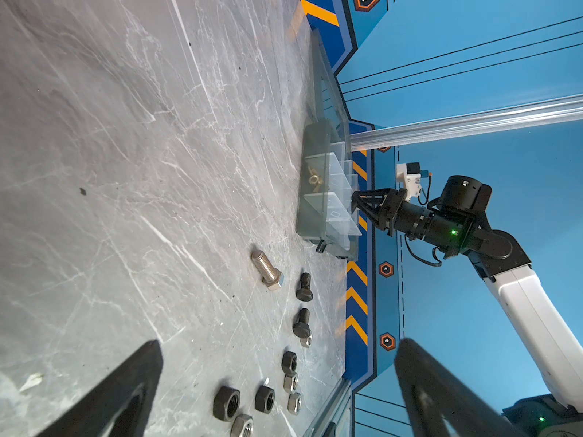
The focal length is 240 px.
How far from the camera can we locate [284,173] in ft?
1.190

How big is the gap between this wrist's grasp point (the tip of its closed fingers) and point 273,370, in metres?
0.271

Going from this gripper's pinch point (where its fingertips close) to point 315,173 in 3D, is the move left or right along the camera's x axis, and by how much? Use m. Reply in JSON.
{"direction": "right", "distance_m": 0.043}

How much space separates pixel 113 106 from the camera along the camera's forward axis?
5.71 inches

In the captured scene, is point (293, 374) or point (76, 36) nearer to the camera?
point (76, 36)

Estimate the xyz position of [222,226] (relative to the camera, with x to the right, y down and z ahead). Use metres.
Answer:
(-0.068, 0.007, 0.236)

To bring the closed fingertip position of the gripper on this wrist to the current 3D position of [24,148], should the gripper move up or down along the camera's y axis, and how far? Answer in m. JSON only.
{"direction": "up", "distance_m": 0.080}

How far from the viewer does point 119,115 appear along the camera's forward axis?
0.148 m

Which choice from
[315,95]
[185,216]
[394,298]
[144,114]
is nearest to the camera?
[144,114]

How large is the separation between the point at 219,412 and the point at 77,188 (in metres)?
0.205

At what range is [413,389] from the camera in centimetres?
9.4

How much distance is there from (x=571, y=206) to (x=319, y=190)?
2.309 ft

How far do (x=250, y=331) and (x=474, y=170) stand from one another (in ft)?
2.561

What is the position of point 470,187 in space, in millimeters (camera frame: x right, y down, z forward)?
(315, -52, 449)

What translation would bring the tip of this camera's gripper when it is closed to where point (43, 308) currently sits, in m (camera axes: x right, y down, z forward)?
(-0.116, -0.008, 0.020)

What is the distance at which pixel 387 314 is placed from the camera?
766 millimetres

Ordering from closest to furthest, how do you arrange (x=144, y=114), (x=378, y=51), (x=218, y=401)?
1. (x=144, y=114)
2. (x=218, y=401)
3. (x=378, y=51)

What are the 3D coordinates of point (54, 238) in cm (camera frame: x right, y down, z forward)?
(-12.0, 0.9, 11.9)

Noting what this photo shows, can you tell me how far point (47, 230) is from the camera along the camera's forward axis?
0.116 meters

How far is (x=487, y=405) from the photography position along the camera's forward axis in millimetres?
70

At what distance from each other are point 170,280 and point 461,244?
18.16 inches

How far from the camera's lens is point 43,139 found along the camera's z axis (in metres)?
0.115

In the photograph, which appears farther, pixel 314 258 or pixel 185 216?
pixel 314 258

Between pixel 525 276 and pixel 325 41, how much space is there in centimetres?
53.6

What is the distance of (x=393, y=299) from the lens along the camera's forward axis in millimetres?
768

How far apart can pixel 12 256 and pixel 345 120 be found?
72.5cm

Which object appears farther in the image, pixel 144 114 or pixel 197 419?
pixel 197 419
